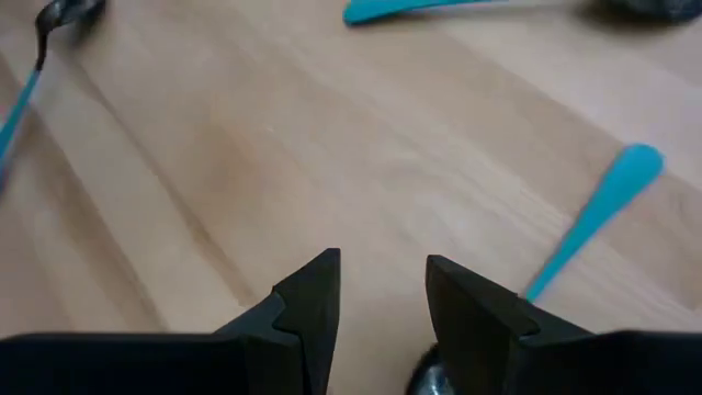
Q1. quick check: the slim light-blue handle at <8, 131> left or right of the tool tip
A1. Left.

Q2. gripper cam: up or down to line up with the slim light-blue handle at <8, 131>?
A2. Up.

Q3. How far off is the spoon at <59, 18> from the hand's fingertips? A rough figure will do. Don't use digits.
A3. Three hundred twenty-nine millimetres.

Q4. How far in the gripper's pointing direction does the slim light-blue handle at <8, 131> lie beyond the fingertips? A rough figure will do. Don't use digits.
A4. One hundred sixty millimetres.

